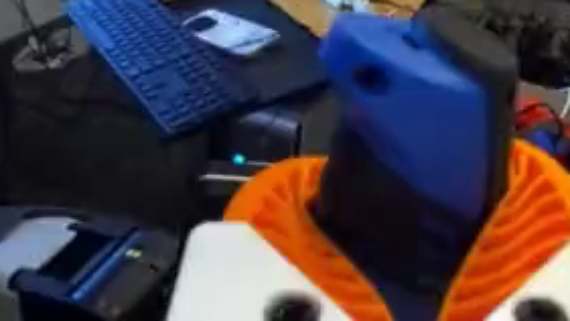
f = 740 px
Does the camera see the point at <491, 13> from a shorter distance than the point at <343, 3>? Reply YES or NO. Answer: NO.
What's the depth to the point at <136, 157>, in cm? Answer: About 263 cm from the camera.
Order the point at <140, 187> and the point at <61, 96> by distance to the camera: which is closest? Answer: The point at <140, 187> is in front.
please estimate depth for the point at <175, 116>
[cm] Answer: Close to 96 cm.
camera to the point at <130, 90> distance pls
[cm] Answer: Somewhere near 102 cm.
